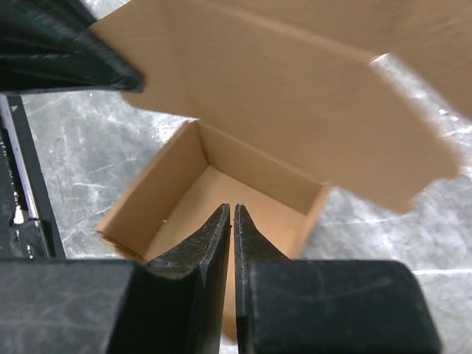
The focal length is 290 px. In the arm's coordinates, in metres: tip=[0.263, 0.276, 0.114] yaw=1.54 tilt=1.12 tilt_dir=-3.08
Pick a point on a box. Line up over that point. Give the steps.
Box: at (285, 94)
Going straight down, the gripper lands at: (260, 225)
Offset right in the image ≈ 0.031 m
Offset up in the image ≈ 0.054 m
Image right, in the arm's axes = (cos(yaw), sin(yaw)) = (cos(1.54), sin(1.54)) = (0.031, 1.000)
Image up, in the arm's axes = (-sin(yaw), cos(yaw)) = (-1.000, 0.031)
Move = offset right · image right + offset up · image up = 0.031 · (0.031, 1.000) + 0.054 · (-1.000, 0.031) = (-0.053, 0.033) m
Goal = tip + move = (0.263, 0.276) + (-0.053, 0.033) = (0.210, 0.309) m
Length of the move = √((-0.053)² + 0.033²) = 0.062 m
Lined up before moving (within 0.02 m)? 0.062 ≥ 0.02, so no
